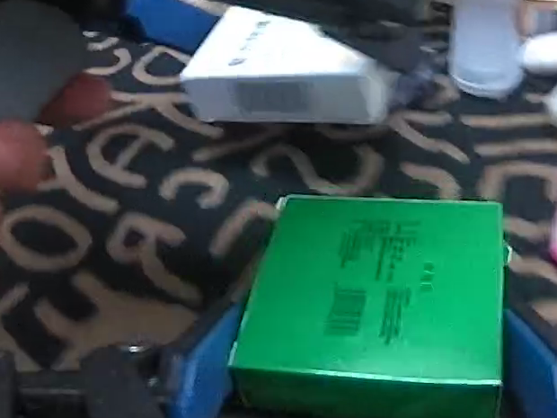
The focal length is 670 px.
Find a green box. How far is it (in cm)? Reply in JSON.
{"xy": [374, 306], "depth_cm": 13.0}
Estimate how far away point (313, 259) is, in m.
0.141
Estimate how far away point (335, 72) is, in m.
0.203
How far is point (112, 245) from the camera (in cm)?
20.2
